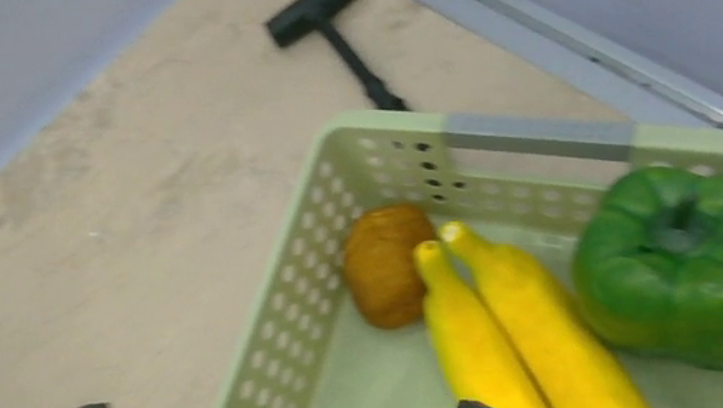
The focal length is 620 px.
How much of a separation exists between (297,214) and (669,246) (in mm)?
159

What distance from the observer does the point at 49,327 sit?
419mm

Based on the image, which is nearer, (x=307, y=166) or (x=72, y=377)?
(x=307, y=166)

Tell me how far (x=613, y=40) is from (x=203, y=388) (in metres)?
0.352

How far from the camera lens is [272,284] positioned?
290mm

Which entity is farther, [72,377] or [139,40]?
[139,40]

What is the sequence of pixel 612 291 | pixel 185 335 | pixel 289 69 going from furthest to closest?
pixel 289 69 → pixel 185 335 → pixel 612 291

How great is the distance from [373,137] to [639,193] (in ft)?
0.403

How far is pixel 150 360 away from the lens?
0.382m

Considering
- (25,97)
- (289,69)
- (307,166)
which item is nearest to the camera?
(307,166)

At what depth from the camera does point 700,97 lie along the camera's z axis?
0.390 metres

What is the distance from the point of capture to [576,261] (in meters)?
0.258

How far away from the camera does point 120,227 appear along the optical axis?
44.4 cm

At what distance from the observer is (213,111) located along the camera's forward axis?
47.1 centimetres

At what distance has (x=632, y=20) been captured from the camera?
0.421 meters

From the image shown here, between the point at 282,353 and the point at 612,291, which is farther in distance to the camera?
the point at 282,353

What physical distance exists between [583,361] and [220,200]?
0.845 feet

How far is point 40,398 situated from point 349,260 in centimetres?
24.4

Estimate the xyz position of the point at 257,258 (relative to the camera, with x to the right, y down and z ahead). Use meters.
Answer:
(-0.068, 0.036, 0.396)

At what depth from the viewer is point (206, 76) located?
0.492 m

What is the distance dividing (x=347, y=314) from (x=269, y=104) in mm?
181

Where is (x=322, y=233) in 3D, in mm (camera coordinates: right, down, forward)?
(-22, 16, 326)

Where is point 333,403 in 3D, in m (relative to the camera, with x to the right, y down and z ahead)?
(-0.016, 0.109, 0.331)
